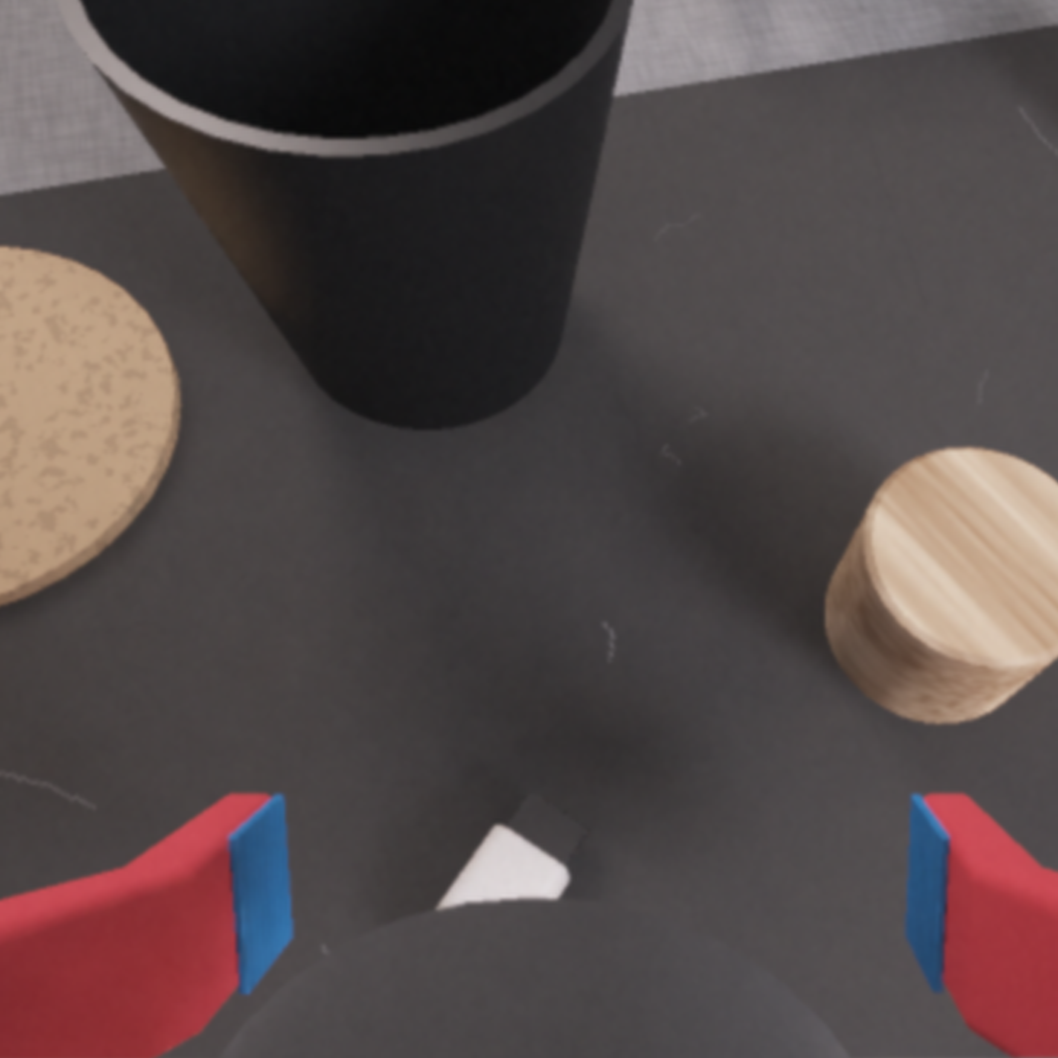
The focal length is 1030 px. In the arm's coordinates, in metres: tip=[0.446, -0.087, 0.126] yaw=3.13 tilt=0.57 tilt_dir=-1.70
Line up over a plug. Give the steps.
Plug: at (521, 855)
Going straight down, the gripper lands at: (596, 896)
Offset right in the image ≈ -0.014 m
Offset up in the image ≈ 0.005 m
Image right, in the arm's axes = (cos(yaw), sin(yaw)) = (cos(3.13), sin(3.13)) = (-1.000, 0.012)
Image up, in the arm's axes = (-sin(yaw), cos(yaw)) = (-0.012, -1.000)
Move = offset right × image right + offset up × image up = -0.014 × (-1.000, 0.012) + 0.005 × (-0.012, -1.000) = (0.014, -0.005) m
Target = tip + move = (0.446, -0.087) + (0.014, -0.005) = (0.460, -0.092) m
Length of the move = √(0.014² + (-0.005)²) = 0.015 m
Already lined up (within 0.02 m)? 0.015 < 0.02, so yes
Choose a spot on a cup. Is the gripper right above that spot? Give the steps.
Cup: at (370, 45)
Going straight down, the gripper lands at: (596, 896)
Offset right in the image ≈ -0.052 m
Offset up in the image ≈ 0.164 m
Image right, in the arm's axes = (cos(yaw), sin(yaw)) = (cos(3.13), sin(3.13)) = (-1.000, 0.012)
Image up, in the arm's axes = (-sin(yaw), cos(yaw)) = (-0.012, -1.000)
Move = offset right × image right + offset up × image up = -0.052 × (-1.000, 0.012) + 0.164 × (-0.012, -1.000) = (0.050, -0.165) m
Target = tip + move = (0.446, -0.087) + (0.050, -0.165) = (0.496, -0.252) m
Length of the move = √(0.050² + (-0.165)²) = 0.172 m
Lined up (within 0.02 m)? 0.172 ≥ 0.02, so no
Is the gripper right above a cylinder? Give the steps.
Cylinder: at (960, 585)
Going straight down, the gripper lands at: (596, 896)
Offset right in the image ≈ 0.063 m
Offset up in the image ≈ 0.050 m
Image right, in the arm's axes = (cos(yaw), sin(yaw)) = (cos(3.13), sin(3.13)) = (-1.000, 0.012)
Image up, in the arm's axes = (-sin(yaw), cos(yaw)) = (-0.012, -1.000)
Move = offset right × image right + offset up × image up = 0.063 × (-1.000, 0.012) + 0.050 × (-0.012, -1.000) = (-0.064, -0.049) m
Target = tip + move = (0.446, -0.087) + (-0.064, -0.049) = (0.382, -0.136) m
Length of the move = √((-0.064)² + (-0.049)²) = 0.081 m
Lined up (within 0.02 m)? 0.081 ≥ 0.02, so no
